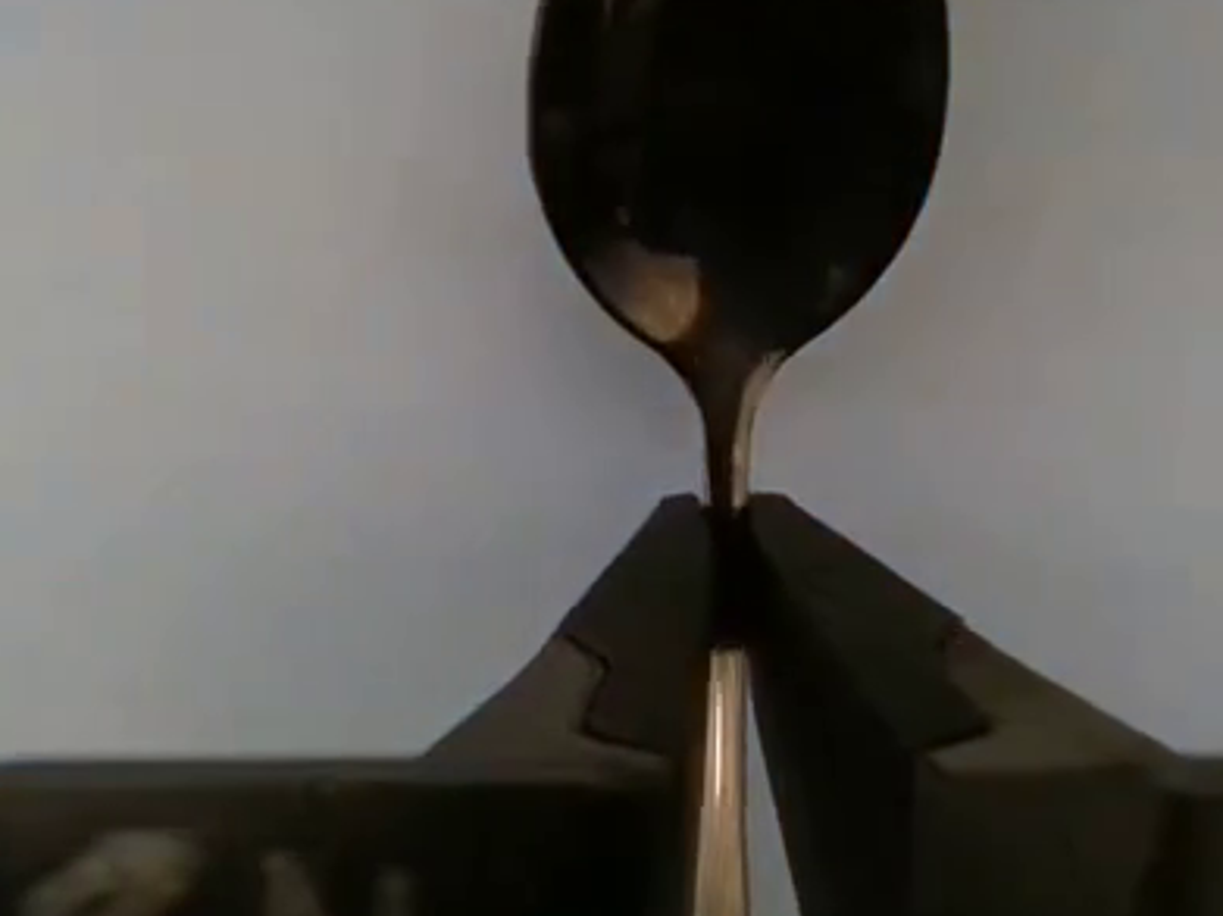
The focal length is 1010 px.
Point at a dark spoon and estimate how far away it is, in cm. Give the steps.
Location: (742, 23)
Opposite edges: (542, 203), (921, 203)
Span in the image = 921 − 542 = 379 px
True span ≈ 3.6 cm
Distance = focal length × true span / span in the image = 1010 × 3.6 / 379 = 9.6 cm
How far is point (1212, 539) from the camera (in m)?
0.124
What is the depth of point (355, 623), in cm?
12.4
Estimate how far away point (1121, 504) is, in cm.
12.4
